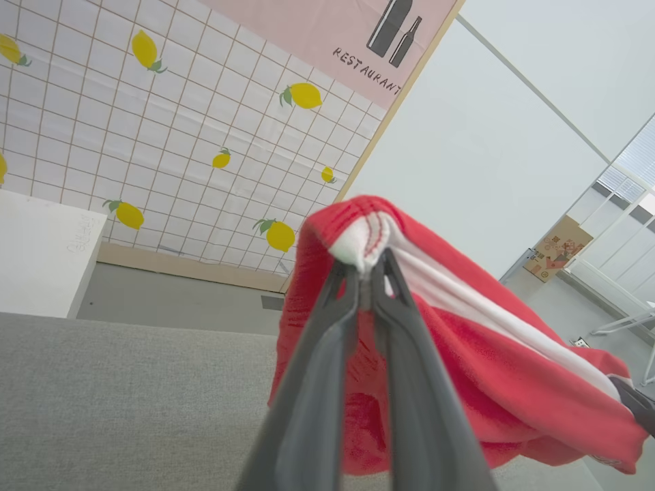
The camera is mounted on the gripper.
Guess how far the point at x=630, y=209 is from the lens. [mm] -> 2623 millimeters
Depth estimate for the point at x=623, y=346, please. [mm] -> 2345 millimeters
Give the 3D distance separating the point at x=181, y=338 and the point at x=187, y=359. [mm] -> 29 millimeters
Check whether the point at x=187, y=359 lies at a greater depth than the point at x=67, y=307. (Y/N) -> N
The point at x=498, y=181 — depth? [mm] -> 1199 millimeters
